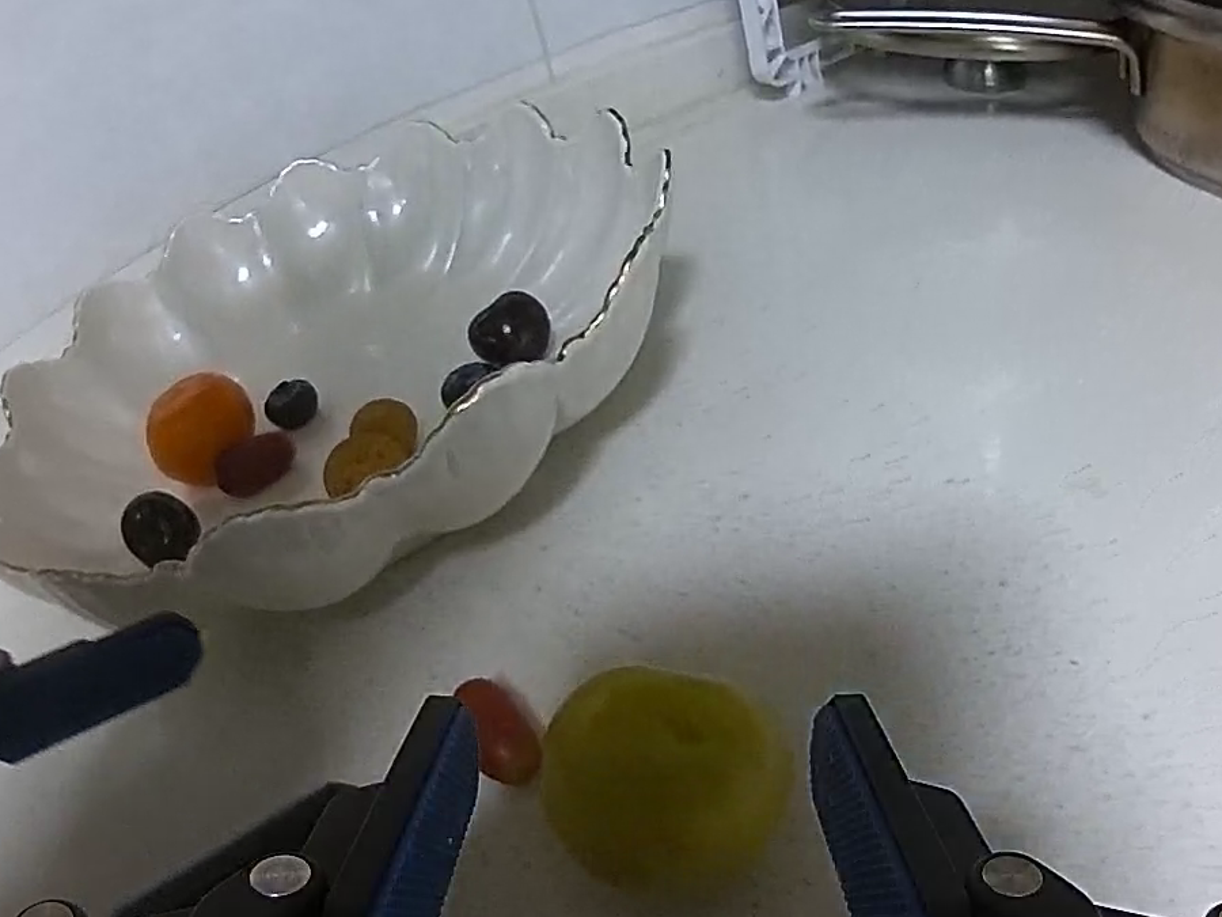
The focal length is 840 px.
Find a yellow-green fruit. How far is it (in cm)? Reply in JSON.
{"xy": [665, 777], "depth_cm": 13.9}
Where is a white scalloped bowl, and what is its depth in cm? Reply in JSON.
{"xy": [356, 280], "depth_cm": 37.0}
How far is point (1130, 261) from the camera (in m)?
0.287
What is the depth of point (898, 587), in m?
0.205
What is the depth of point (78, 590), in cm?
17.8
